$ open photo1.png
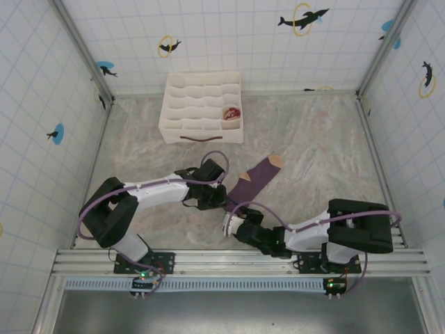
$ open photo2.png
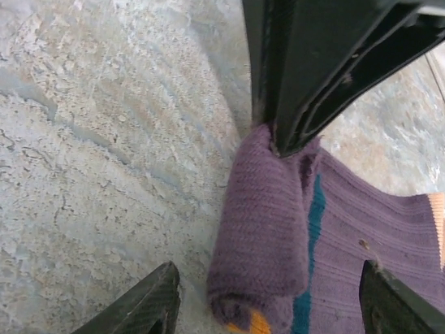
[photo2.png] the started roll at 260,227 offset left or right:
0.3 cm to the left
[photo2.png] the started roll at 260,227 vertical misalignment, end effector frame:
0.9 cm up
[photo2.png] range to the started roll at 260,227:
10.3 cm
